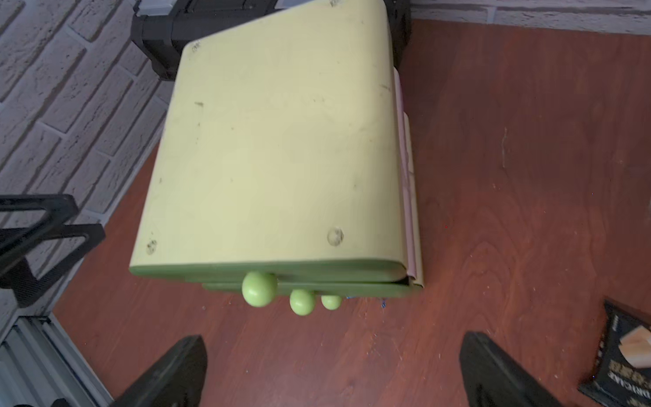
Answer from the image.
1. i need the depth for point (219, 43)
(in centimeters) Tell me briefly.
25.4 cm from the camera.
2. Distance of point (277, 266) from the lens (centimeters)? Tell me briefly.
Around 17.4 cm.
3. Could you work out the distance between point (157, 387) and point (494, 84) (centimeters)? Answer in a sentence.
That's roughly 45.7 cm.
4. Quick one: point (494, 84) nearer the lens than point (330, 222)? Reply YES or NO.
NO
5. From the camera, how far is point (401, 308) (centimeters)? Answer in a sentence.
I'd estimate 34.7 cm.
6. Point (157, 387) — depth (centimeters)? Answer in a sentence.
The camera is 7.5 cm from point (157, 387).
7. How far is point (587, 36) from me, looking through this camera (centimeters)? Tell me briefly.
About 36.2 cm.
